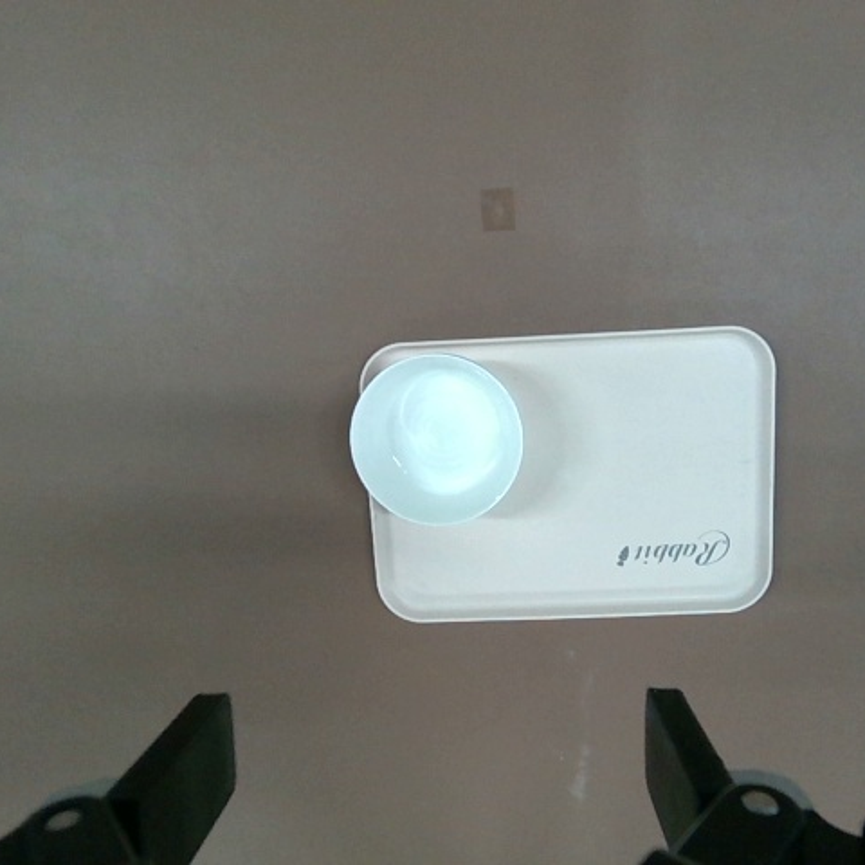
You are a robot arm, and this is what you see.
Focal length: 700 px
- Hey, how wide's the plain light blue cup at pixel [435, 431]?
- 120 millimeters
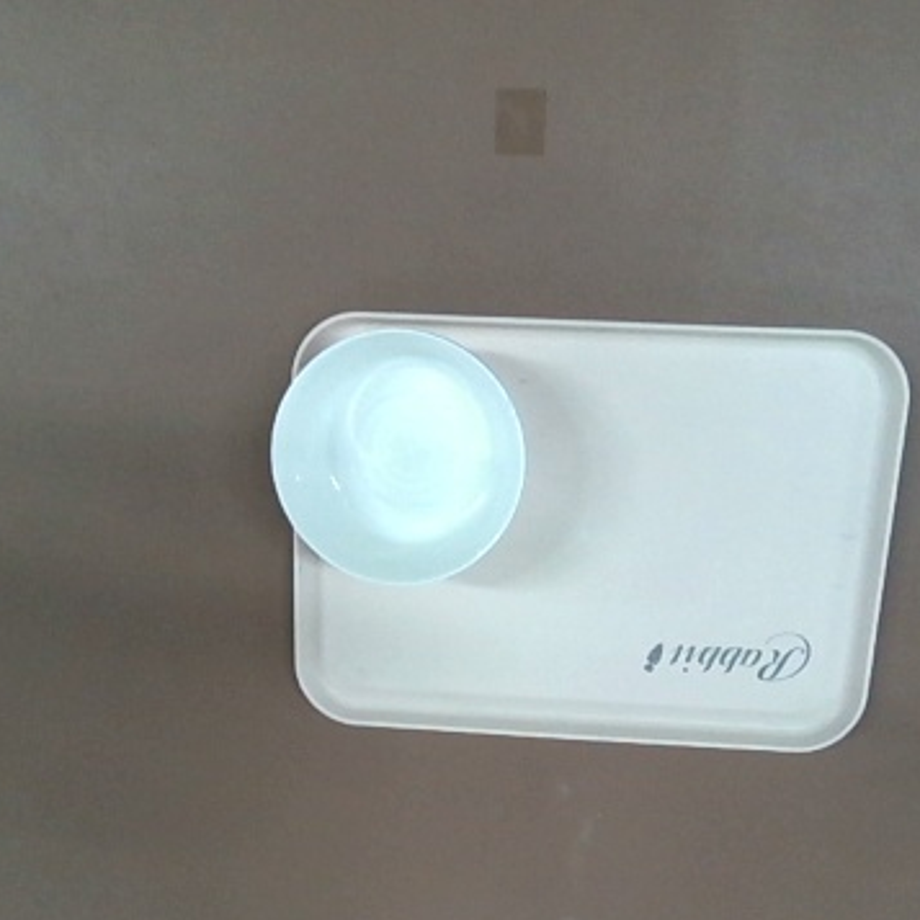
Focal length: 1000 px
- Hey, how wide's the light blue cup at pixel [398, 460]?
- 119 millimeters
